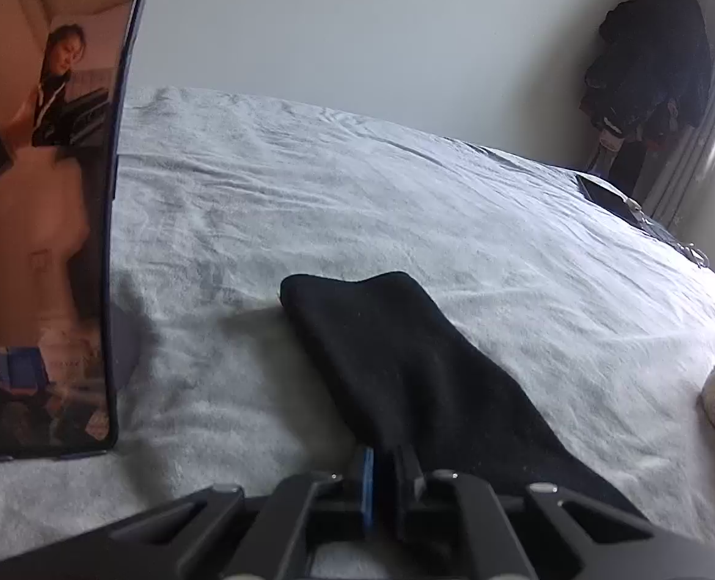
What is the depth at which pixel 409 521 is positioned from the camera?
95mm

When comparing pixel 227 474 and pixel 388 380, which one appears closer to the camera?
pixel 227 474

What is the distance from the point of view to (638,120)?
66.83 inches

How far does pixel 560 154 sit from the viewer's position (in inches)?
82.47

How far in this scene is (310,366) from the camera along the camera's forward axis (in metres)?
0.198

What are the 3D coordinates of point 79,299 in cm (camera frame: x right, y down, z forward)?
(-8.5, 0.0, 12.2)

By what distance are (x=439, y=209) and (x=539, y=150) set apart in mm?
1840

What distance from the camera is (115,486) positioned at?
0.403ft

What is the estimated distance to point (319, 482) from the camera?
0.317ft

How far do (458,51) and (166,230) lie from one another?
64.15 inches

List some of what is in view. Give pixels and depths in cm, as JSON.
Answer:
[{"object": "grey bedsheet", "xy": [322, 204], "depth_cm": 37.3}, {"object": "black garment", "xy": [414, 369], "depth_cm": 20.4}, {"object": "propped phone", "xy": [17, 210], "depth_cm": 10.3}]

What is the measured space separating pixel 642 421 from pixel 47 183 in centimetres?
31.6

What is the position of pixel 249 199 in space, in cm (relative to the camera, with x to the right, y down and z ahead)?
(-8.3, -7.1, 34.4)

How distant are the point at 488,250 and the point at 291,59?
3.884 feet

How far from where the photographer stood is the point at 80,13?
0.092 meters

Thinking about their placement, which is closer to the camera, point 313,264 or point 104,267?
point 104,267

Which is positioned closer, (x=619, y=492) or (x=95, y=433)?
(x=95, y=433)

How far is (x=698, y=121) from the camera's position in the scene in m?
1.617
